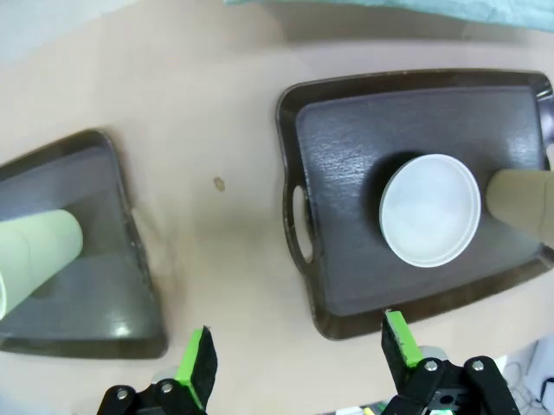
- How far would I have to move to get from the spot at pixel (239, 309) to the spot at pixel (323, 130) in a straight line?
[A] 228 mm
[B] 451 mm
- A
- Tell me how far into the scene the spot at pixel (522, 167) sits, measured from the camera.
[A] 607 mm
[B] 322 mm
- B
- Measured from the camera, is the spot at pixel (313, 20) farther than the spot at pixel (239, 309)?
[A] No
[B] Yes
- A
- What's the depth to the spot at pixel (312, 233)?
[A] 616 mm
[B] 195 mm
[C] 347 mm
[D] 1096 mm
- C
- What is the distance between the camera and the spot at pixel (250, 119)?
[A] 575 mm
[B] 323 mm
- B
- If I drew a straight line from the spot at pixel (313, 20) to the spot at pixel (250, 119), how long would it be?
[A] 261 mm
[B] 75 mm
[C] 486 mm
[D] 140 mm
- D
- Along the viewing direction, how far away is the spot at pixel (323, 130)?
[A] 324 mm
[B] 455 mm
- A
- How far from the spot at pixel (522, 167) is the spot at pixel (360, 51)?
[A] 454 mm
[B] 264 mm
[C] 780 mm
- B
